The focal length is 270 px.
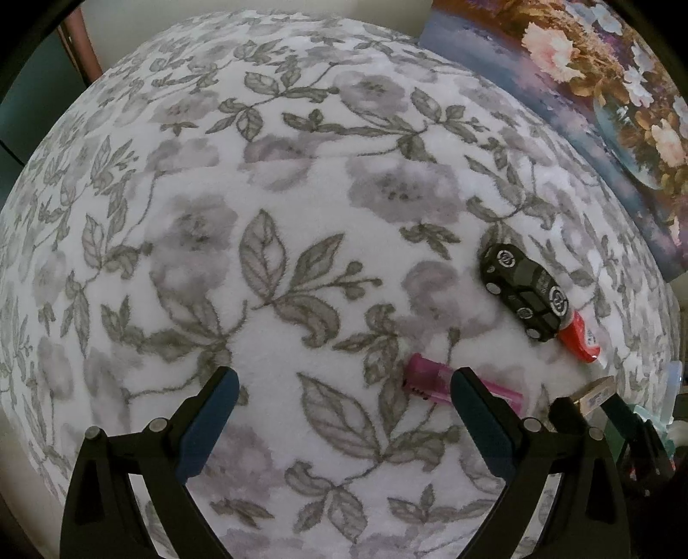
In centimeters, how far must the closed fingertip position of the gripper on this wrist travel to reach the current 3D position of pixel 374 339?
2.0

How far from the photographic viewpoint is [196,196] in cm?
13.5

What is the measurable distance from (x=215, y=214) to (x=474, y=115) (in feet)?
0.769

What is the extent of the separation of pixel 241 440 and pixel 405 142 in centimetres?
21.1

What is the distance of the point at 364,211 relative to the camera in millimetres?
145

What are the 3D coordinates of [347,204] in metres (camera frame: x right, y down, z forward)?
(0.002, -0.051, 0.144)

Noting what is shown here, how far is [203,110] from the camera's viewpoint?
6.15 inches

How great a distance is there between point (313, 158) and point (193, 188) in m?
0.077

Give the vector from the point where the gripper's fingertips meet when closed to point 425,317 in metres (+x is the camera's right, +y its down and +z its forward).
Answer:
(0.045, -0.023, 0.006)

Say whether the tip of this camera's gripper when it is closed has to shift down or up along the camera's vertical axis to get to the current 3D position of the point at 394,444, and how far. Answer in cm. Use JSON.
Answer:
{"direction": "down", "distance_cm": 4.3}

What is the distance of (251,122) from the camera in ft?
0.509

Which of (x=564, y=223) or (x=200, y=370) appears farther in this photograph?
(x=564, y=223)

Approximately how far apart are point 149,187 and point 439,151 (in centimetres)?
20.7

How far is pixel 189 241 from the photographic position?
131 mm

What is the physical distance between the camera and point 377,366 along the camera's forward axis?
129 millimetres

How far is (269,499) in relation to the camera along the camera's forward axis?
0.107 meters

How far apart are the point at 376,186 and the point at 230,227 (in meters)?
0.087

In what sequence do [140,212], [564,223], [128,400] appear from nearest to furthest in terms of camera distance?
[128,400]
[140,212]
[564,223]

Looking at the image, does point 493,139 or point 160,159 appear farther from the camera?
point 493,139

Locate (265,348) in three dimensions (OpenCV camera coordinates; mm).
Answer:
(-38, 26, 125)

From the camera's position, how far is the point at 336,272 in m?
0.137

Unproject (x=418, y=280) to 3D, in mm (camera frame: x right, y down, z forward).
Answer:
(41, -8, 140)

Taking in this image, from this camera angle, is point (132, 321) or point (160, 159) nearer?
point (132, 321)

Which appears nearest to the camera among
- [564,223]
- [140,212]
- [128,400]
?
[128,400]

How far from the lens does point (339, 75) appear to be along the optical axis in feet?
0.578

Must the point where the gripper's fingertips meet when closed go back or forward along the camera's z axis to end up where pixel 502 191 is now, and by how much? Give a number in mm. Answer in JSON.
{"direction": "forward", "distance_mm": 22}

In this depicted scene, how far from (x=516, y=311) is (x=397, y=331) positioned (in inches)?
3.04
